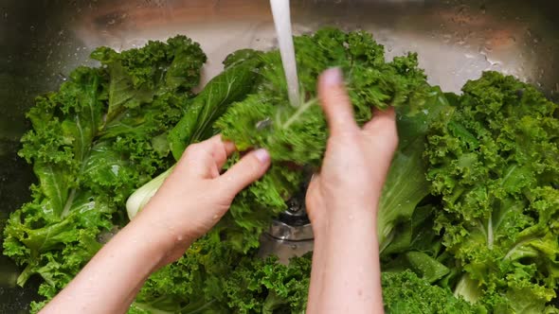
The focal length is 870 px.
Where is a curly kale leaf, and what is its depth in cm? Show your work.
Position in the image: (97, 153)
Opposite edges: (19, 284), (178, 36)
Apparent size = sqrt((178 - 19)^2 + (284 - 36)^2) = 295 px
Actual size ≈ 31.0 cm
Depth = focal length * actual size / apparent size = 870 * 31.0 / 295 = 91.4 cm
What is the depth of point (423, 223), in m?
0.88
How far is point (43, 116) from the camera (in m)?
0.91
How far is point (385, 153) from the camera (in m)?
0.71
